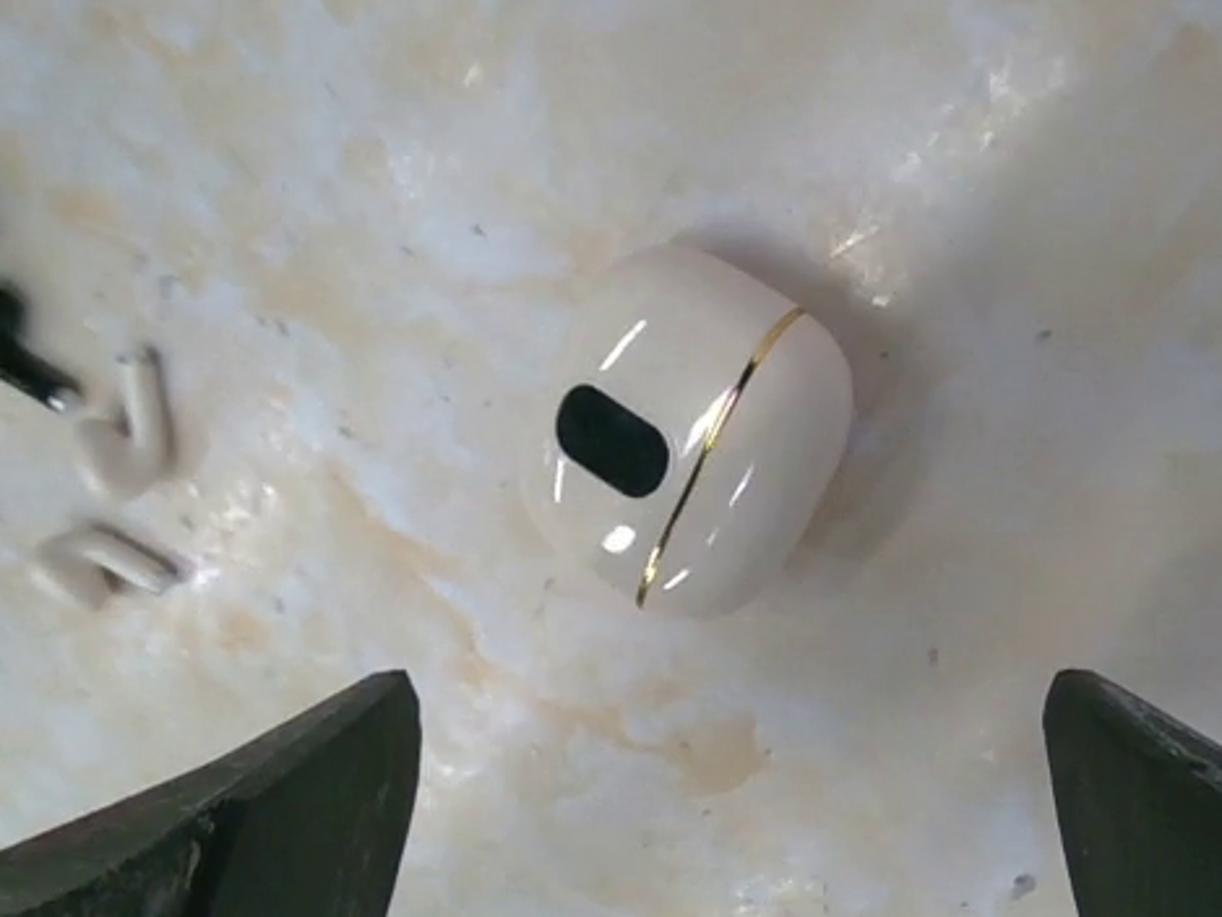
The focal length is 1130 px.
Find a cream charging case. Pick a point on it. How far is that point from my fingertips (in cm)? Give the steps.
Where the fingertips would meet: at (731, 695), depth ≈ 14.9 cm
Cream charging case: at (702, 402), depth ≈ 15.4 cm
Ahead = object depth - fingertip depth = 15.4 - 14.9 = 0.5 cm
Right of the fingertips ≈ -0.4 cm
Down from the fingertips ≈ -3.9 cm
Total distance = √(ahead² + right² + down²) = √(0.5² + (-0.4)² + (-3.9)²) = 4.0 cm
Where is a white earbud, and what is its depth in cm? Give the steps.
Pixel: (121, 441)
Opposite edges: (117, 357), (128, 499)
Size in the image = √((128 - 117)² + (499 - 357)²) = 142 px
Actual size ≈ 2.9 cm
Depth = focal length × actual size / size in the image = 1130 × 2.9 / 142 = 23.1 cm
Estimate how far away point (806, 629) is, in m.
0.189
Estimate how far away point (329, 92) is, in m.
0.187
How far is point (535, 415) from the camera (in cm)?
19.3
